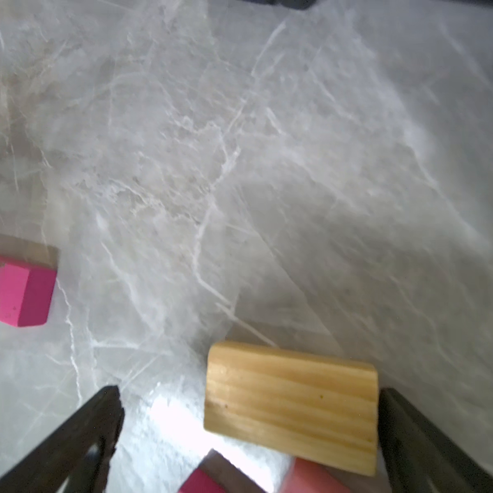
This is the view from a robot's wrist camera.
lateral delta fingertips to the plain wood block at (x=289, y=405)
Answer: 0.013 m to the right.
